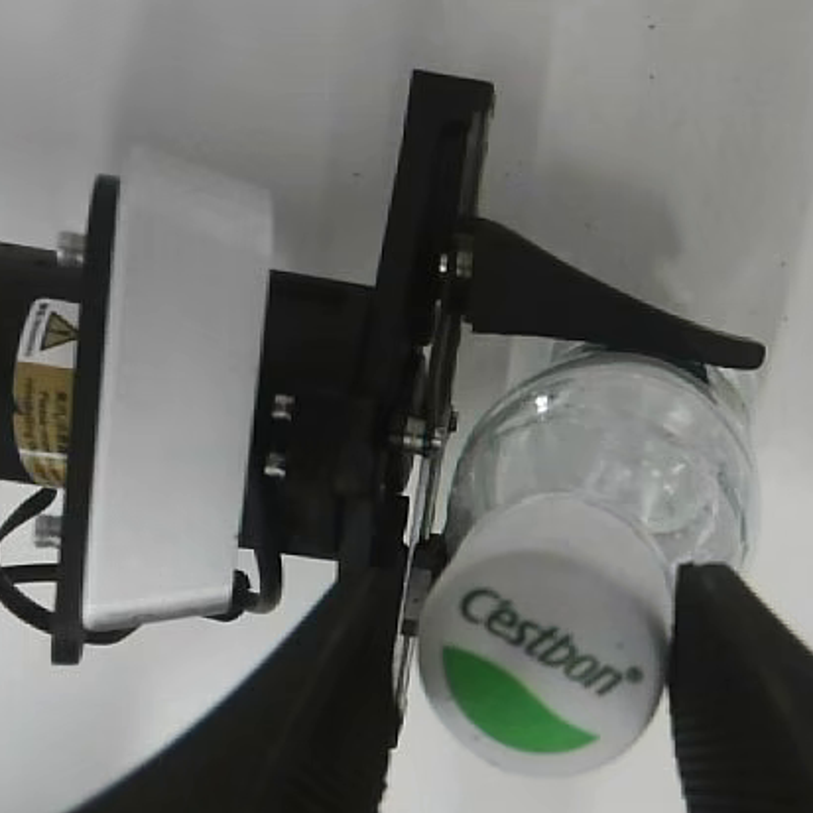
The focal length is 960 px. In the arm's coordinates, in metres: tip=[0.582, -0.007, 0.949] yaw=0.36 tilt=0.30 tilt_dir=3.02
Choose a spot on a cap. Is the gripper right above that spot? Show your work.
Cap: at (542, 662)
Going straight down, the gripper lands at: (532, 638)
Error right in the picture ≈ 0.003 m
Error up in the picture ≈ 0.002 m
Picture right, in the arm's axes = (cos(yaw), sin(yaw)) = (cos(0.36), sin(0.36)) = (0.936, 0.352)
Picture up, in the arm's axes = (-sin(yaw), cos(yaw)) = (-0.352, 0.936)
Move = error right · picture right + error up · picture up = 0.003 · (0.936, 0.352) + 0.002 · (-0.352, 0.936) = (0.002, 0.003) m
Goal = tip + move = (0.582, -0.007) + (0.002, 0.003) = (0.584, -0.004) m
Length of the move = √(0.002² + 0.003²) = 0.004 m
Lined up (within 0.02 m)? 0.004 < 0.02, so yes
